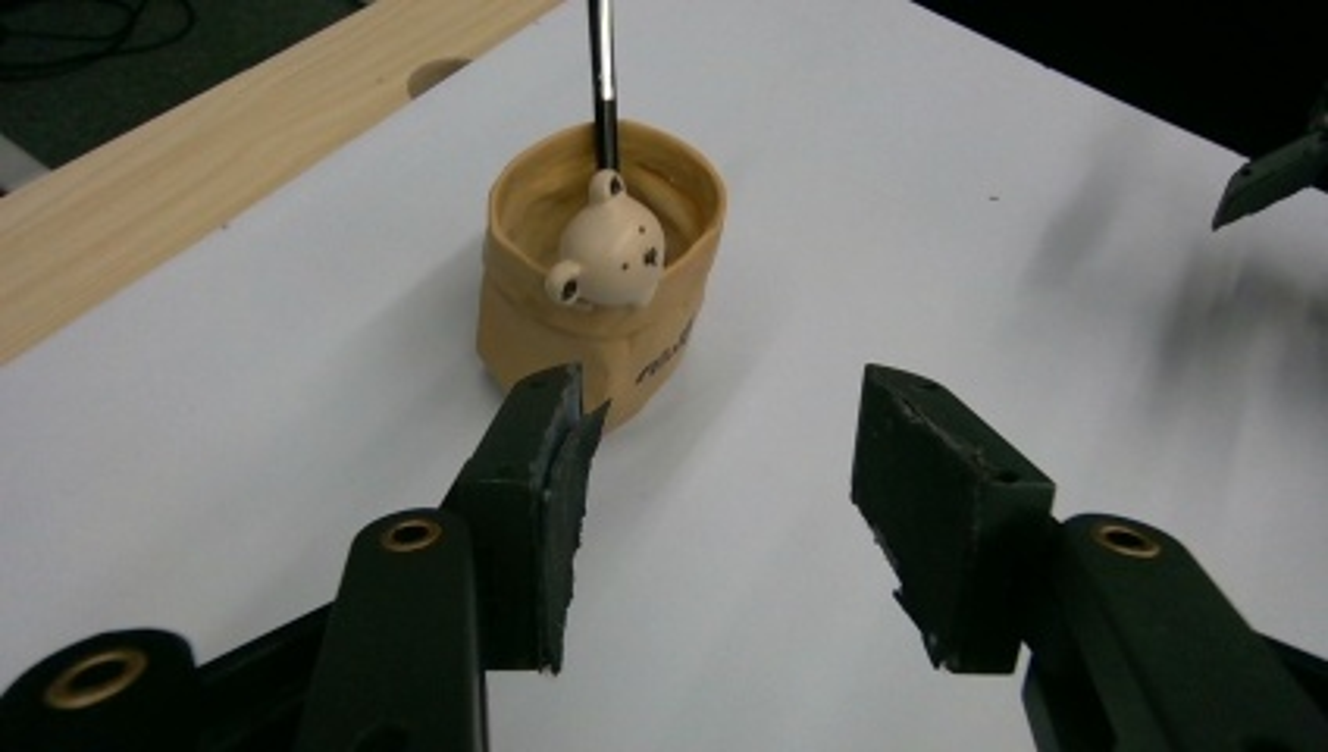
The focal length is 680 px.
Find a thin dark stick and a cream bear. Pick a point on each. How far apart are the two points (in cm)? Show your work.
Thin dark stick: pixel (606, 76), depth ≈ 21.4 cm
Cream bear: pixel (606, 258), depth ≈ 16.6 cm
Offset across the image ≈ 6.6 cm
Depth offset = 21.4 - 16.6 = 4.8 cm
Distance = √(offset across the image² + depth offset²) = √(6.6² + 4.8²) = 8.2 cm
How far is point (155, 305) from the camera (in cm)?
25.2
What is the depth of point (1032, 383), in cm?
29.5
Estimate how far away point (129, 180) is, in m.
0.306
